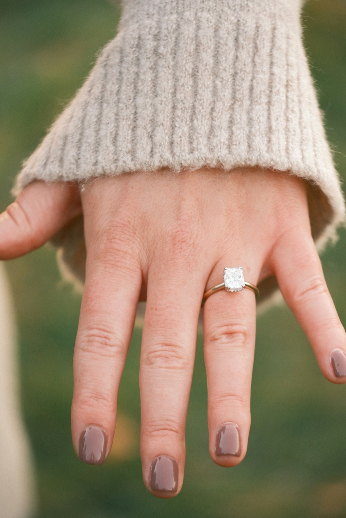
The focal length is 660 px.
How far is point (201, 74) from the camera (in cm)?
24.4
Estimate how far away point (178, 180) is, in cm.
24.4
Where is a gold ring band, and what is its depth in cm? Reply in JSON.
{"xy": [231, 283], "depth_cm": 23.5}
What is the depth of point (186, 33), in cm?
24.6
